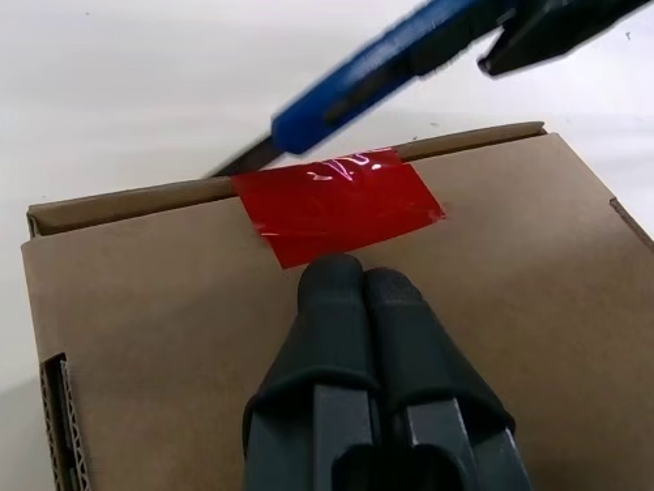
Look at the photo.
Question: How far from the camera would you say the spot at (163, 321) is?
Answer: about 9.6 cm

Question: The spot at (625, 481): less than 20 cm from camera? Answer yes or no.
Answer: yes

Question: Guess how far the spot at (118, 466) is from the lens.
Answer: about 7.9 cm

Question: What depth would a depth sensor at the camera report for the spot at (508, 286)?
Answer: about 12.0 cm

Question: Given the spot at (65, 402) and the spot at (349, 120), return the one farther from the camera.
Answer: the spot at (349, 120)

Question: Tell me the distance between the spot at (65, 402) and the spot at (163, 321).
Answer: about 2.1 cm

